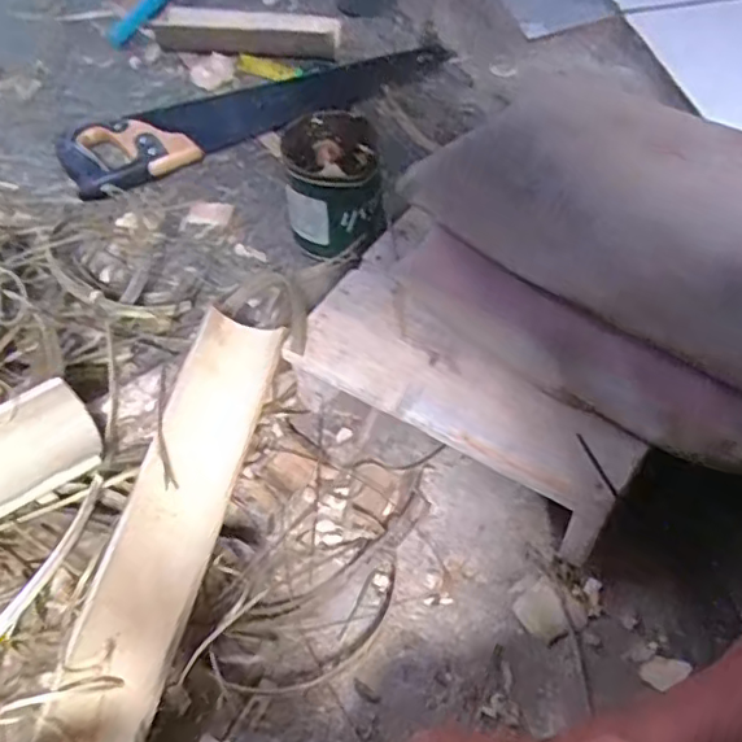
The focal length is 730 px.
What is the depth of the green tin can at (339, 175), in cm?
74.6
